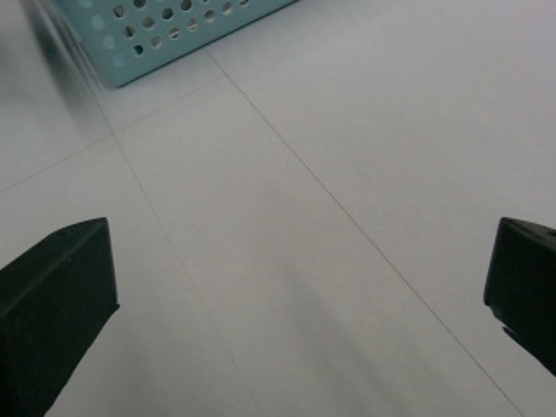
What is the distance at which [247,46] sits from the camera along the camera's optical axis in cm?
29.2

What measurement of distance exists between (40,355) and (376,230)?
17.3 cm

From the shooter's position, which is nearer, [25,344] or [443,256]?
[25,344]

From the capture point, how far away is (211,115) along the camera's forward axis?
0.853ft

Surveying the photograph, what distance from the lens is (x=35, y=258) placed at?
6.9cm

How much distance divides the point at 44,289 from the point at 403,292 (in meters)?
0.164

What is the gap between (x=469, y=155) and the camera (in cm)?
22.4

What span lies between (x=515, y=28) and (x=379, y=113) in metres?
0.126

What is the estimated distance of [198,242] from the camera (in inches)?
8.36

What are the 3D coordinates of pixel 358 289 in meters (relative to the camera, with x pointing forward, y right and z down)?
(0.192, 0.040, 0.041)

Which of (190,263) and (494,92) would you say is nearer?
(190,263)

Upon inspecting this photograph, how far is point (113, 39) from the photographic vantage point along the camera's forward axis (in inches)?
9.84

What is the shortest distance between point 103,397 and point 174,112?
18.2cm

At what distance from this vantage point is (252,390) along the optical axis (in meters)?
0.173

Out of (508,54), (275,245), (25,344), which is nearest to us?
(25,344)

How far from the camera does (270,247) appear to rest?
0.681ft

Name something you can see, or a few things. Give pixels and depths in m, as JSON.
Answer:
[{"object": "basket", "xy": [157, 33], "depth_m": 0.264}]

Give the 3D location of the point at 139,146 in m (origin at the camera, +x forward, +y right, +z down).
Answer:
(0.252, -0.094, -0.042)
